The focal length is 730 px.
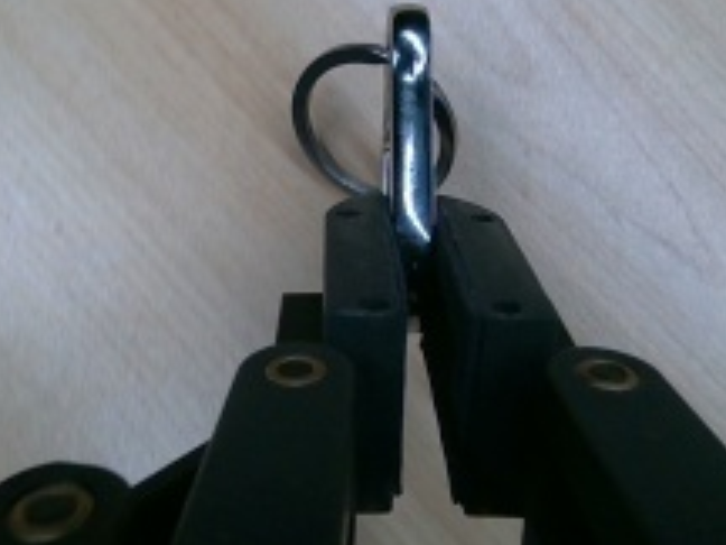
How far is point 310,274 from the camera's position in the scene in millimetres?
131

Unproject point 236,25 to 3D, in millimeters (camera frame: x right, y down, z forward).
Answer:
(-24, -47, 136)

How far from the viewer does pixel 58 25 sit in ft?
0.442

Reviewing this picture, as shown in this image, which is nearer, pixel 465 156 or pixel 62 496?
pixel 62 496

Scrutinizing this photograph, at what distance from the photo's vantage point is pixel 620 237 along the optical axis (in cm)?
13.4

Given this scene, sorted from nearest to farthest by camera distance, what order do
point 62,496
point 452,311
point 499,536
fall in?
point 62,496, point 452,311, point 499,536

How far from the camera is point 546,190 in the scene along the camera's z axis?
13.5cm

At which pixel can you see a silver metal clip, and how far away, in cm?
[411,122], 9.4 cm

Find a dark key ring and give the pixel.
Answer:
[324,132]

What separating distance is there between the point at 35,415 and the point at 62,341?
14mm

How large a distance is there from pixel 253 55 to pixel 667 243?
8.4 centimetres

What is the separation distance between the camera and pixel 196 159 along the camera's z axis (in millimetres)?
133

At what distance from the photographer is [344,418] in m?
0.067

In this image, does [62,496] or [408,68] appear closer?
[62,496]

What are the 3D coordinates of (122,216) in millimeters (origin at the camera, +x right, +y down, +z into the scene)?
(-44, -10, 132)

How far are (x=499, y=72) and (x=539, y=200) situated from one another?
2.5 cm

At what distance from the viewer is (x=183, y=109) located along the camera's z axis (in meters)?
0.134

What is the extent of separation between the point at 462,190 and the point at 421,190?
3.9cm

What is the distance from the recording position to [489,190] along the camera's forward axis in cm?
13.4
